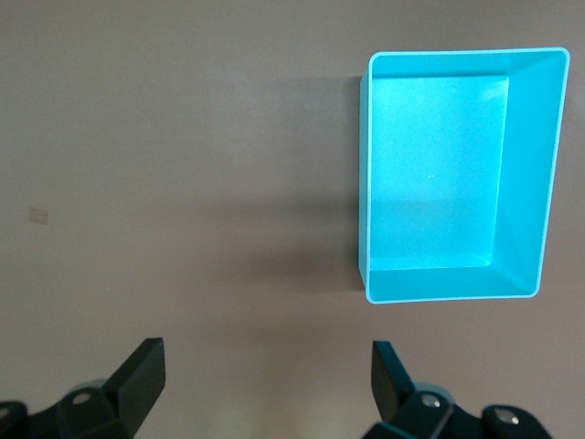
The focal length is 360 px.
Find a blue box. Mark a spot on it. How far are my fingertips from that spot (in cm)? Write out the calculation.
Where the fingertips would meet: pixel (271, 349), depth ≈ 16.4 cm
Blue box: pixel (527, 174), depth ≈ 48.3 cm
Forward = object depth − fingertip depth = 48.3 − 16.4 = 31.9 cm
Right of the fingertips ≈ 33.2 cm
Down from the fingertips ≈ -12.4 cm
Straight-line distance = √(forward² + right² + down²) = √(31.9² + 33.2² + (-12.4)²) = 47.7 cm
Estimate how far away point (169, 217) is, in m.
0.551
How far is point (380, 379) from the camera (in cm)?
13.2
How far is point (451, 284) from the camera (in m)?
0.514
